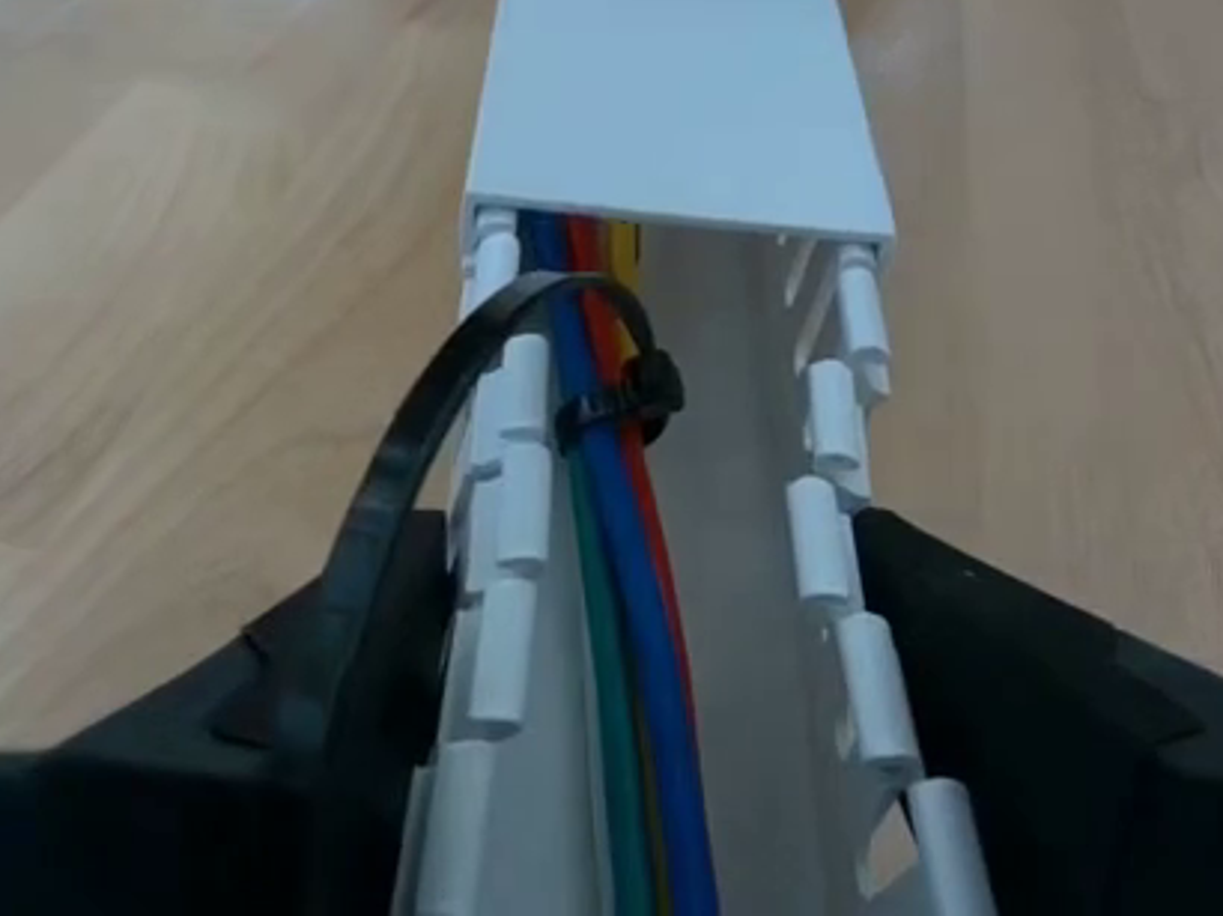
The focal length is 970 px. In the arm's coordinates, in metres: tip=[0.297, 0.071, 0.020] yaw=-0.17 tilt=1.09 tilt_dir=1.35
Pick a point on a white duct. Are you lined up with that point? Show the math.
White duct: pixel (675, 22)
Going straight down, the gripper lands at: (655, 558)
Error right in the image ≈ 0.003 m
Error up in the image ≈ 0.073 m
Image right, in the arm's axes = (cos(yaw), sin(yaw)) = (cos(-0.17), sin(-0.17)) = (0.986, -0.169)
Image up, in the arm's axes = (-sin(yaw), cos(yaw)) = (0.169, 0.986)
Move = error right · image right + error up · image up = 0.003 · (0.986, -0.169) + 0.073 · (0.169, 0.986) = (0.015, 0.071) m
Target = tip + move = (0.297, 0.071) + (0.015, 0.071) = (0.312, 0.142) m
Length of the move = √(0.015² + 0.071²) = 0.073 m
Lined up (within 0.02 m)? 0.073 ≥ 0.02, so no
